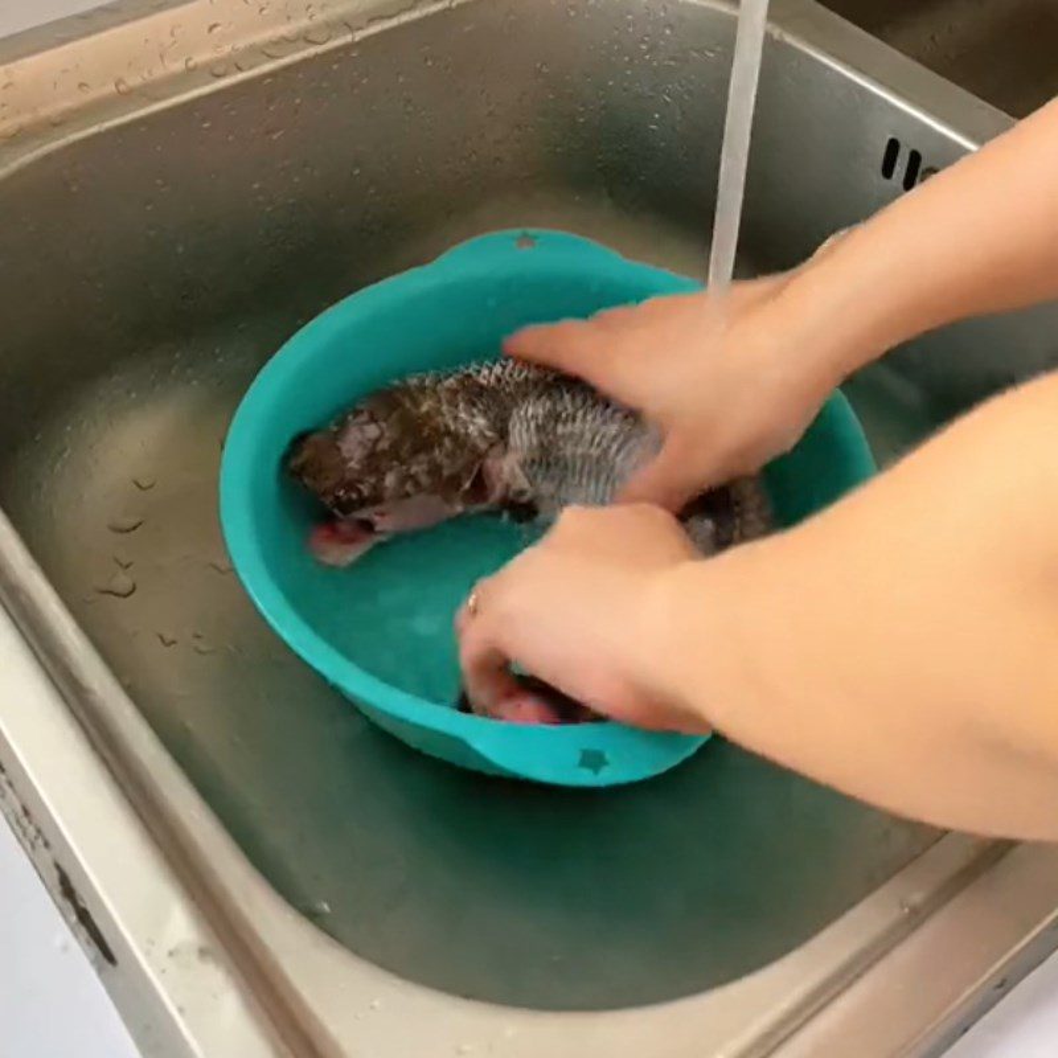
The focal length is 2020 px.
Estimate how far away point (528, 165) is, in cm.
111.7
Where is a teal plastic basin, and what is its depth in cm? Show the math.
Position in the image: (443, 564)
Opposite edges: (401, 738), (512, 236)
Apparent size = √((512 − 401)² + (738 − 236)²) = 514 px
True size ≈ 25.0 cm
Distance from the camera = focal length × true size ÷ apparent size = 2020 × 25.0 ÷ 514 = 98.2 cm
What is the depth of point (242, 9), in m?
0.996
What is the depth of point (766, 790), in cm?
93.2
